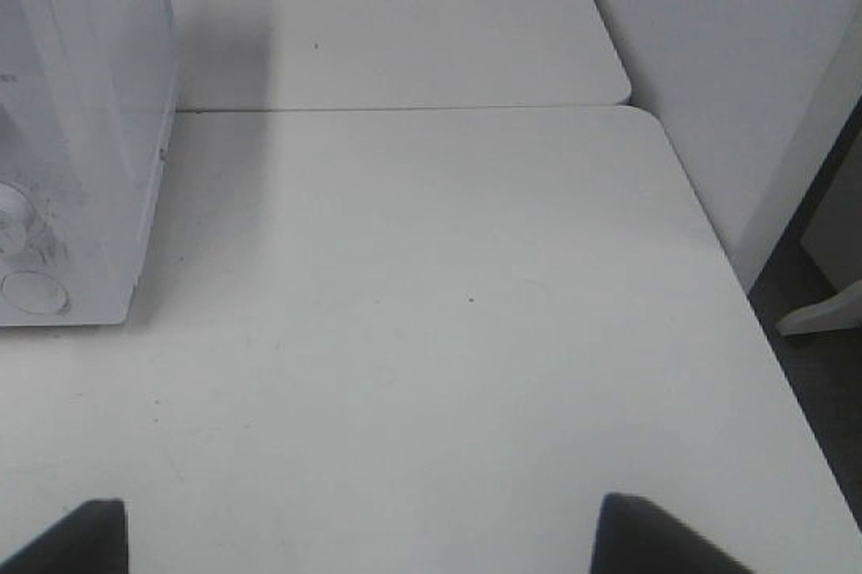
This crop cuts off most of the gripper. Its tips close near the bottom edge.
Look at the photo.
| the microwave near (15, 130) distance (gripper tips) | 0.326 m |
